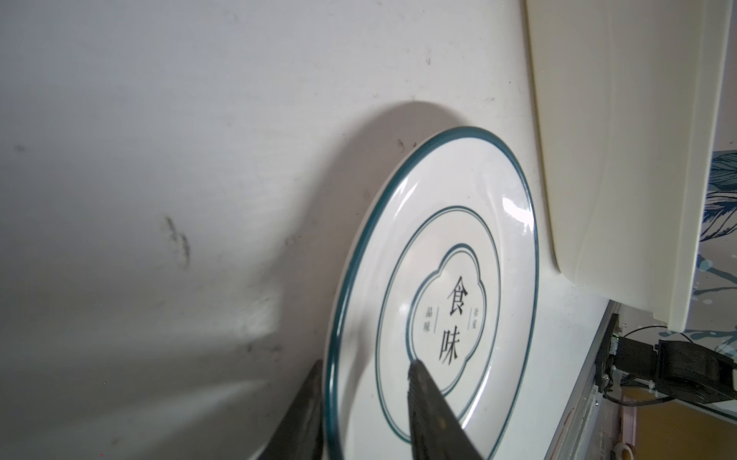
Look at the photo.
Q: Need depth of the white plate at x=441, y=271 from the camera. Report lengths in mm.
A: 142 mm
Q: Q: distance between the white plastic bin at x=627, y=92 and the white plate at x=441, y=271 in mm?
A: 155 mm
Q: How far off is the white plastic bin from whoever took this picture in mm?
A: 158 mm
